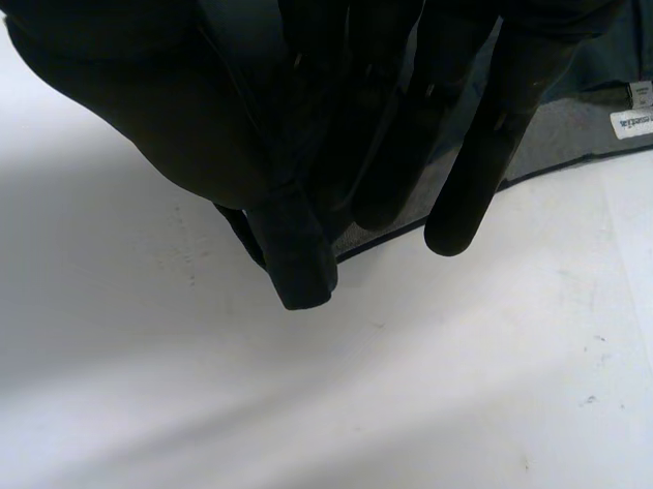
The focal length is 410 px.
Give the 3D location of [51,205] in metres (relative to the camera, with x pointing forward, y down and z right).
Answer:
(0.173, -0.017, -0.119)

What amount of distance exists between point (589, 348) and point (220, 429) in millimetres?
202

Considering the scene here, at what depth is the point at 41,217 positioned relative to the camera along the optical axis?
0.172m

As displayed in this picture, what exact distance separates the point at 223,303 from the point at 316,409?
0.213 ft

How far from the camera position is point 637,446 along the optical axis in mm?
232

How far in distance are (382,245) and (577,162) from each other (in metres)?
0.138

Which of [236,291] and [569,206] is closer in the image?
[236,291]

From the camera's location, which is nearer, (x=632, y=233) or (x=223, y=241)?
(x=223, y=241)

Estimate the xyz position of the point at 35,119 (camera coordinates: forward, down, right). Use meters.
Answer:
(0.175, -0.055, -0.127)

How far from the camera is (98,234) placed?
0.176m

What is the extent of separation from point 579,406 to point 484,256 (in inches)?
3.91

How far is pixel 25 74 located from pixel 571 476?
1.085ft

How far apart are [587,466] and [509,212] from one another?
0.144m

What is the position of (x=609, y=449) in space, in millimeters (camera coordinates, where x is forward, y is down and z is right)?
(225, 113, 156)

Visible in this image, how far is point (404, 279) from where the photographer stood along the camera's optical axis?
20.1 cm

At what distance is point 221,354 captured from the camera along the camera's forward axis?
182 millimetres

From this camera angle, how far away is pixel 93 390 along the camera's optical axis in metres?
0.172

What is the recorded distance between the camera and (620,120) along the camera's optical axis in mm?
252

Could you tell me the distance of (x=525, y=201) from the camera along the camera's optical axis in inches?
8.89

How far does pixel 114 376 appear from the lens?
174mm

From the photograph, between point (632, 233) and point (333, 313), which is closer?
point (333, 313)
